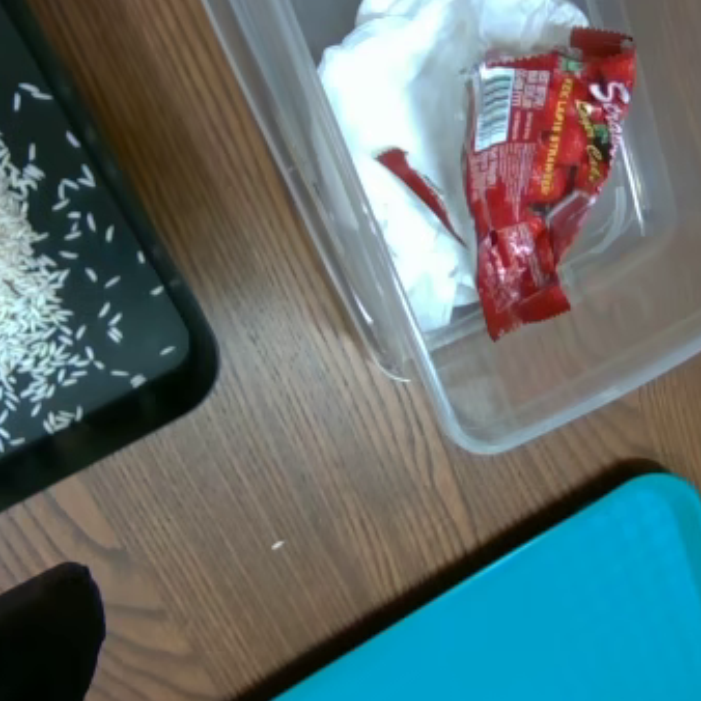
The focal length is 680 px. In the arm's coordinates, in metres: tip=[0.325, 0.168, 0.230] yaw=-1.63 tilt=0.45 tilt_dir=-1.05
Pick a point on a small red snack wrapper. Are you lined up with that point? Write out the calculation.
Small red snack wrapper: at (552, 98)
Going straight down, the gripper lands at: (231, 332)
Error right in the picture ≈ 0.120 m
Error up in the picture ≈ 0.099 m
Picture right, in the arm's axes = (cos(yaw), sin(yaw)) = (cos(-1.63), sin(-1.63)) = (-0.059, -0.998)
Picture up, in the arm's axes = (-sin(yaw), cos(yaw)) = (0.998, -0.059)
Move = error right × picture right + error up × picture up = 0.120 × (-0.059, -0.998) + 0.099 × (0.998, -0.059) = (0.092, -0.126) m
New position = tip + move = (0.325, 0.168) + (0.092, -0.126) = (0.417, 0.042) m
Length of the move = √(0.092² + (-0.126)²) = 0.156 m
Lined up (within 0.02 m)? 0.156 ≥ 0.02, so no
